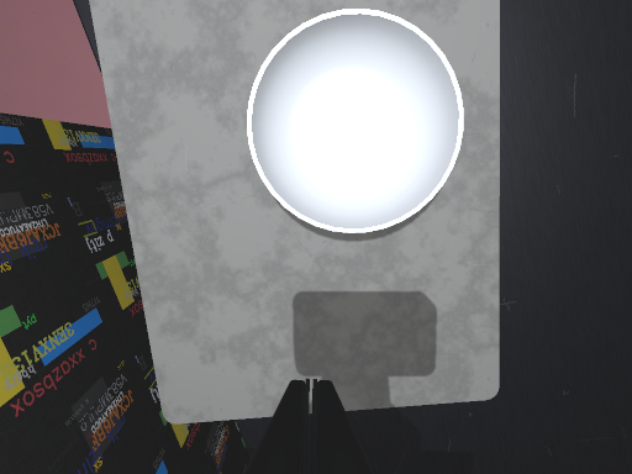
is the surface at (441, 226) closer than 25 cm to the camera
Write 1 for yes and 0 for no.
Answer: 0
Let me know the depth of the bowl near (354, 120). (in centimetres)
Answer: ~29.8 cm.
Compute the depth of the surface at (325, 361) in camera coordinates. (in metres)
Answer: ~0.339 m.
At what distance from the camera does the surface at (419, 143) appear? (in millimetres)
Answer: ~290 mm.
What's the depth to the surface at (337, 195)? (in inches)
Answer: ~11.8 in.
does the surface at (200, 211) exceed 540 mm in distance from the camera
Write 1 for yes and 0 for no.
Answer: 0
